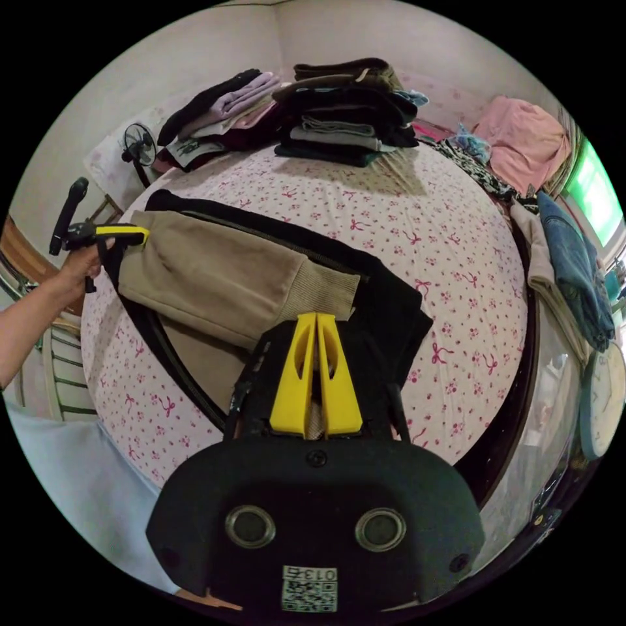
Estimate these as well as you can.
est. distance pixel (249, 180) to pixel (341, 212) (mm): 238
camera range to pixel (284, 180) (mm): 301
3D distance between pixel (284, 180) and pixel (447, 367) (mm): 409
